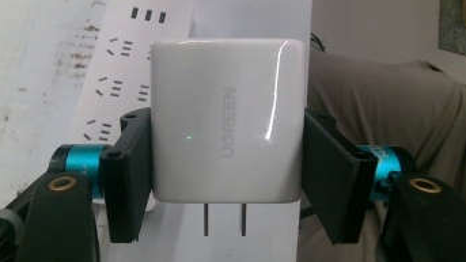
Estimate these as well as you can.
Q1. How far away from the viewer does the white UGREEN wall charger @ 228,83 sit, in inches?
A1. 3.6 in.

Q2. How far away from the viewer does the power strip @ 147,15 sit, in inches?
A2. 11.5 in.

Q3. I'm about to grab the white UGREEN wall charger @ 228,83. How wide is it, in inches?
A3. 1.9 in.

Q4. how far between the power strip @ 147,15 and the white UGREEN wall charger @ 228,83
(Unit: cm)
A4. 23.1 cm.

